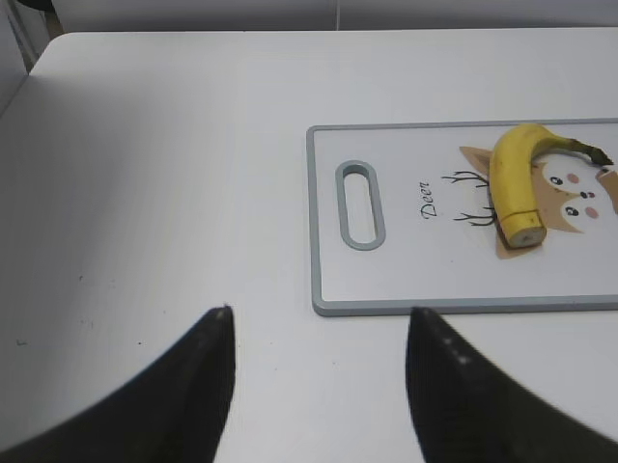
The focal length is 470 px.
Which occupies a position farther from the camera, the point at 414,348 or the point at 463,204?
the point at 463,204

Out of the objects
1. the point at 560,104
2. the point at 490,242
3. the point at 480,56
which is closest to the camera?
the point at 490,242

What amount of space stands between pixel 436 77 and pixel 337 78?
4.82 inches

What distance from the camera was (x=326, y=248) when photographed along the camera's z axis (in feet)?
1.36

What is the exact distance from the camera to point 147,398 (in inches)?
3.05

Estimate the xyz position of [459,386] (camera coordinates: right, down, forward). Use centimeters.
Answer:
(2.6, 3.0, 8.3)

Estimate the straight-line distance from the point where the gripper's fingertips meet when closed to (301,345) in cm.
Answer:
25.1

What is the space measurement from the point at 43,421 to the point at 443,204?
36.1 cm

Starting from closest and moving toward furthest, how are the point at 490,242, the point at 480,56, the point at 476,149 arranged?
the point at 490,242, the point at 476,149, the point at 480,56

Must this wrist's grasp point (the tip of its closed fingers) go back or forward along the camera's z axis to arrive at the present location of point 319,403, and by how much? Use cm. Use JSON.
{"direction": "forward", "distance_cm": 21.4}

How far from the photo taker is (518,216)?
0.40m

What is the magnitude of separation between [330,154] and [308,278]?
0.15m

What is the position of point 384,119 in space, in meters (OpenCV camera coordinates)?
(0.081, -0.109, 0.534)

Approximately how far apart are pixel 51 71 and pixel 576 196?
24.04 inches

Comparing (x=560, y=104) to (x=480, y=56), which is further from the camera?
(x=480, y=56)

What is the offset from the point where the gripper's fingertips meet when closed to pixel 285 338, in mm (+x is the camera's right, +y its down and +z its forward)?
(-23, 62, 245)

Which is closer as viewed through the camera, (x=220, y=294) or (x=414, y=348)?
(x=414, y=348)

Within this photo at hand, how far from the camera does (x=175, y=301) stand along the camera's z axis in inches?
15.15

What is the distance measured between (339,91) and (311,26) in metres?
0.17

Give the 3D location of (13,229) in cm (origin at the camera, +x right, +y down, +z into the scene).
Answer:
(-27.0, 1.2, 43.2)

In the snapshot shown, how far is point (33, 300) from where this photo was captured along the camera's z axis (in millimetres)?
384

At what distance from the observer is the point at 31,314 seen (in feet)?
1.23

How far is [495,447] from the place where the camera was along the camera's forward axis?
0.07 m

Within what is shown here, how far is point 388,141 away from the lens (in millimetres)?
503

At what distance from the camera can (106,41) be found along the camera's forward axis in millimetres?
637

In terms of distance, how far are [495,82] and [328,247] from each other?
0.33 m

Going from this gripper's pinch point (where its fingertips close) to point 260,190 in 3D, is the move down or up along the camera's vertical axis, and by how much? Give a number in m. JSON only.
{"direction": "up", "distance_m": 0.057}
